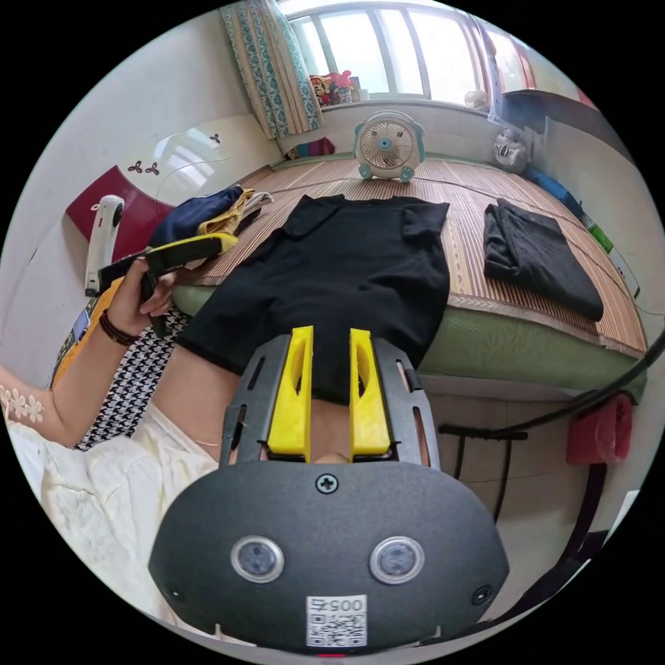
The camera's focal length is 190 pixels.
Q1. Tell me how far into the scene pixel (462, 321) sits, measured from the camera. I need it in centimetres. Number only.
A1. 31.8

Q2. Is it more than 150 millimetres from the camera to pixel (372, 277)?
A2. Yes

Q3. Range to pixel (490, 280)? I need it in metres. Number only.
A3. 0.324

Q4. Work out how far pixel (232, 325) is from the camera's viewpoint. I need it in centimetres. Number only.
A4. 30.6

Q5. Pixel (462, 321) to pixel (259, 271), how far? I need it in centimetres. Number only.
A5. 47.6

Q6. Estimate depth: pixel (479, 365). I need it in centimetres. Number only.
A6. 32.8

